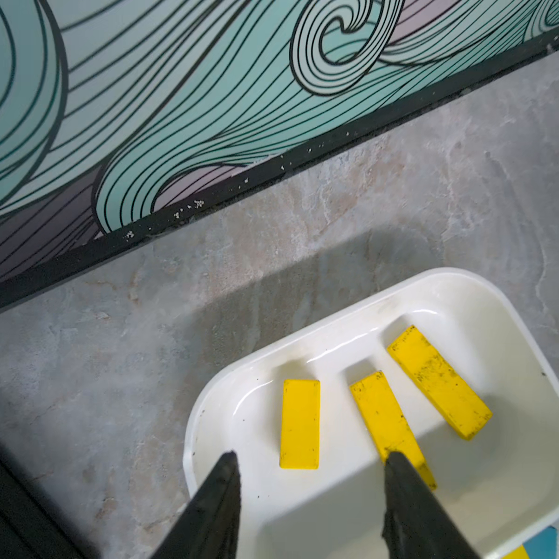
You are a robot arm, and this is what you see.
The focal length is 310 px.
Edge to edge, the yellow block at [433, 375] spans 3 cm.
